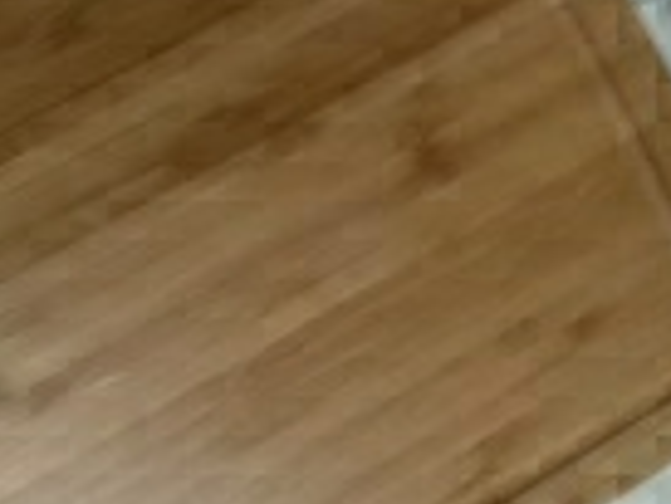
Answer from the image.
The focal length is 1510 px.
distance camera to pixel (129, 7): 43cm
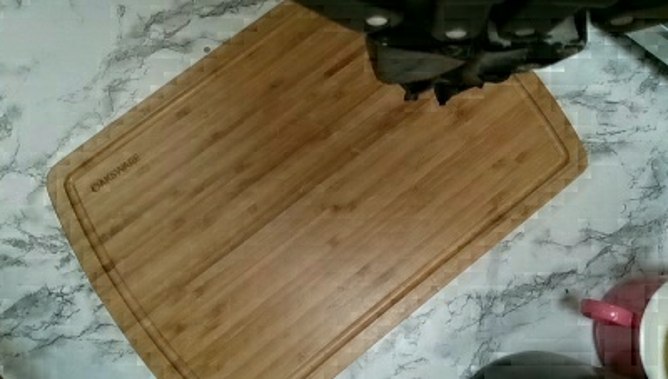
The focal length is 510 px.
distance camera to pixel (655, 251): 46cm
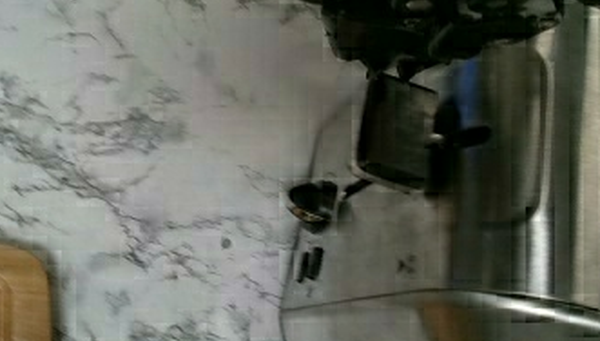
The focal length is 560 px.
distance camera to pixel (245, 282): 32cm
